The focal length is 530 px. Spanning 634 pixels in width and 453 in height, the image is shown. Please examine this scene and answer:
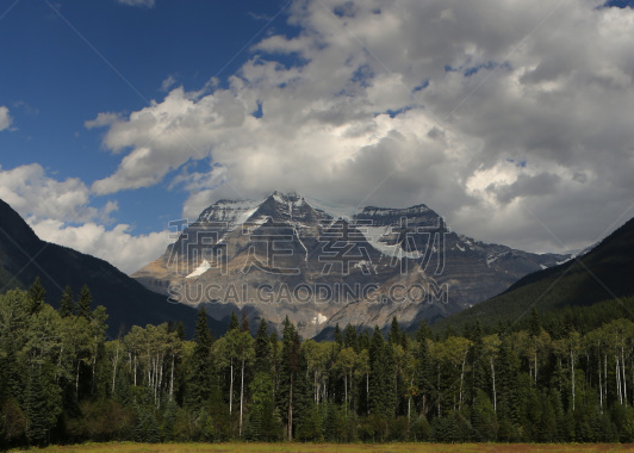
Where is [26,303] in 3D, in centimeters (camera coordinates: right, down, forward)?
(-3937, 1055, 7065)

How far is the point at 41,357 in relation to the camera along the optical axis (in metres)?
61.6

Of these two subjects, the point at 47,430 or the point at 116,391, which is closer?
the point at 47,430

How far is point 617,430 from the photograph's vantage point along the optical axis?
69681mm

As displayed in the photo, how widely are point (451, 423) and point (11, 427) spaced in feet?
181

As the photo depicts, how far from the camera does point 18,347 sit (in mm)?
59654

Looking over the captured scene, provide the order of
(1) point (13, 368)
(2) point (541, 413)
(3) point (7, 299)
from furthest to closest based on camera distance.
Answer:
(2) point (541, 413)
(3) point (7, 299)
(1) point (13, 368)

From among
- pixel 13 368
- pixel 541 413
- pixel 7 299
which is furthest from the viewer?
pixel 541 413

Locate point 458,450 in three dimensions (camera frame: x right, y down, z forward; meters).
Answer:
(15.61, 24.83, 57.44)

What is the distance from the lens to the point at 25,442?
5410 cm

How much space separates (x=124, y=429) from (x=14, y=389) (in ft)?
61.9

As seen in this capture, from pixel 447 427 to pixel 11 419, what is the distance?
54793 millimetres

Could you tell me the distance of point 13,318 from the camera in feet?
207

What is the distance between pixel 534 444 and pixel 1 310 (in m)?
70.3

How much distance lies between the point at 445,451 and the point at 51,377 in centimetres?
4409

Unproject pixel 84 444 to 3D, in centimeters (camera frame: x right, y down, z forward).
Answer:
(-2805, 2624, 6163)

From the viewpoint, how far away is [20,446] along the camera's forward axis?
176ft

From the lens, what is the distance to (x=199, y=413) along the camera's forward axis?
7727cm

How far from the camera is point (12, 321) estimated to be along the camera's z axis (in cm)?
6267

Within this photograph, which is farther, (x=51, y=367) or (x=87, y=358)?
(x=87, y=358)

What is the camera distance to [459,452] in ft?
177

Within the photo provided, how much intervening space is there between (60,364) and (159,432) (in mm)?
15303

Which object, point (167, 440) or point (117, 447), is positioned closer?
point (117, 447)
